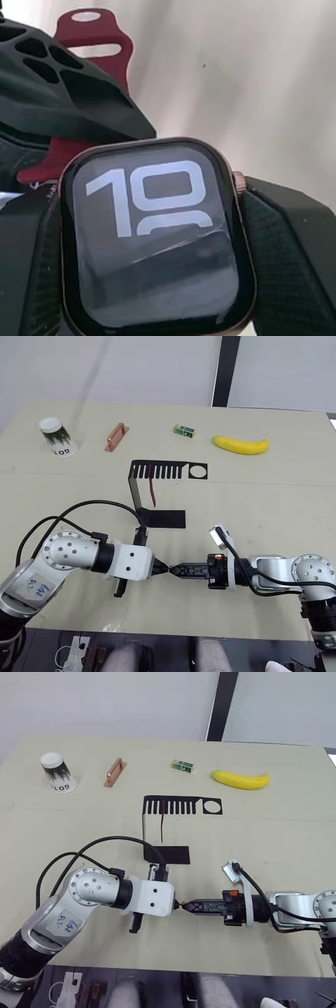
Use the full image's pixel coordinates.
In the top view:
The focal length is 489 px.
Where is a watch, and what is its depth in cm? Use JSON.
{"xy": [155, 243], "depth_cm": 8.8}
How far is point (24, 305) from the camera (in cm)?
6.2
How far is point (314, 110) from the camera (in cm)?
14.5
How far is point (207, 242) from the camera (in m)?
0.088
